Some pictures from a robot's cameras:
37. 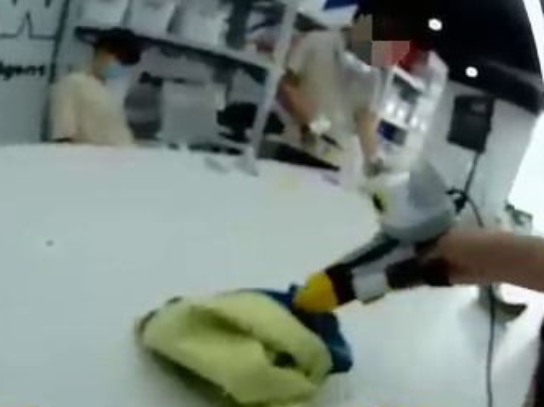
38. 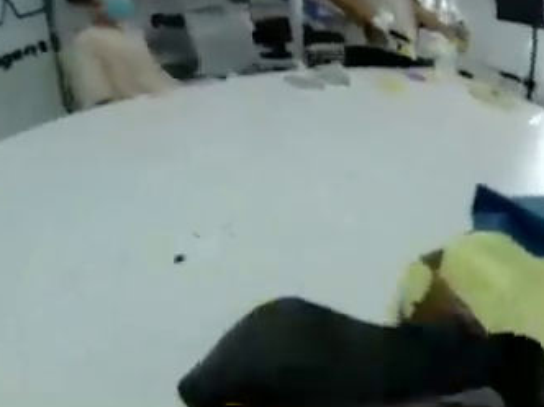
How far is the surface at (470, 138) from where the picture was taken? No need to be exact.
Depth: 0.6 m.
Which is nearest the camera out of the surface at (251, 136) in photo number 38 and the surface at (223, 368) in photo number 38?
The surface at (223, 368) in photo number 38 is in front.
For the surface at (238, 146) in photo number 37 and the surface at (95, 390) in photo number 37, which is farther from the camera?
The surface at (238, 146) in photo number 37, it's more distant.
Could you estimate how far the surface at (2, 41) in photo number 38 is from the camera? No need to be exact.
Approximately 1.6 m.
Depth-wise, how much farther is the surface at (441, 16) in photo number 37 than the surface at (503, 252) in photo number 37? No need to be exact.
3.7 m.
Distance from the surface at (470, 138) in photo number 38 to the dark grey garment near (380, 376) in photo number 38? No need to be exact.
Somewhere around 0.6 m.
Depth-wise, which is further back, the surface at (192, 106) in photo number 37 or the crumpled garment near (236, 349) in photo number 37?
I'd go with the surface at (192, 106) in photo number 37.
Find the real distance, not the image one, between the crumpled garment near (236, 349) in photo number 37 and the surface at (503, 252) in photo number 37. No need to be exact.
Somewhere around 0.3 m.
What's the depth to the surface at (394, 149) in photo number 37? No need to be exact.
4.5 m, roughly.
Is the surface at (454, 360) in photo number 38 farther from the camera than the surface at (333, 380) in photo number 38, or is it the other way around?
It would be the surface at (454, 360) in photo number 38.
